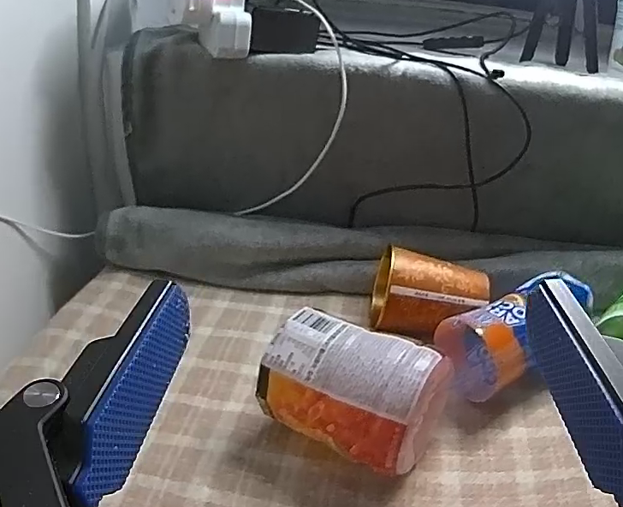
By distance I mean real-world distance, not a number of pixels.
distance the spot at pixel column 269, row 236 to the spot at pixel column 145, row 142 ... 16 cm.
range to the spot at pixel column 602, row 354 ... 9 cm.
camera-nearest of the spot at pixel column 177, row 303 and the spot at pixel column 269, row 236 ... The spot at pixel column 177, row 303.
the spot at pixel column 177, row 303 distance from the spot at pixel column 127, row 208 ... 38 cm.
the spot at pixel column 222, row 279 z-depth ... 47 cm.
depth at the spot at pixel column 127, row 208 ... 47 cm.
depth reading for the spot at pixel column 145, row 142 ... 49 cm.
